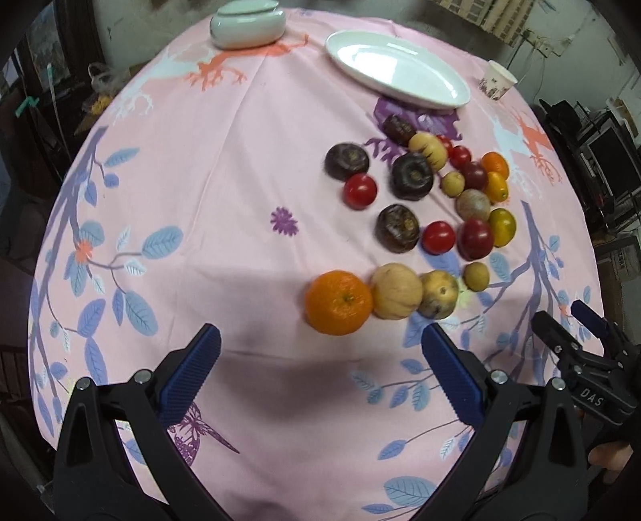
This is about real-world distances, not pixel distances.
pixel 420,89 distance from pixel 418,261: 299 millimeters
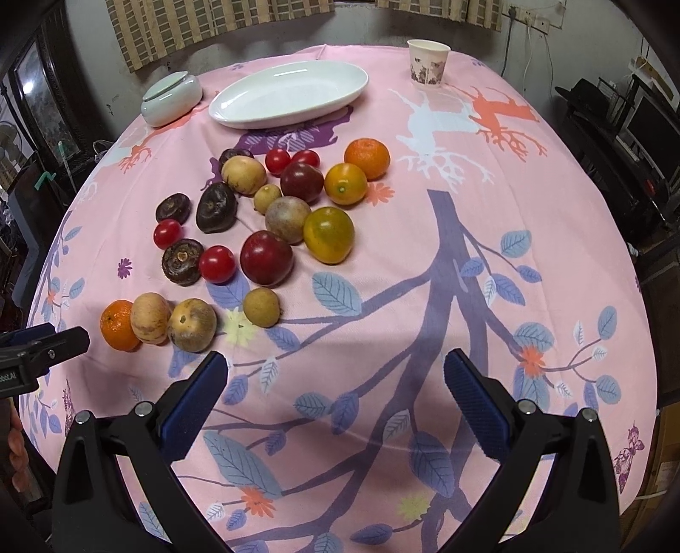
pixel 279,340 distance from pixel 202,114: 436 millimeters
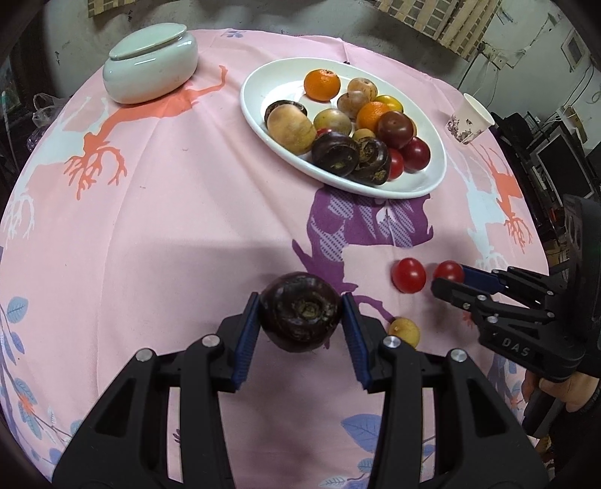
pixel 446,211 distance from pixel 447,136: 174 millimeters
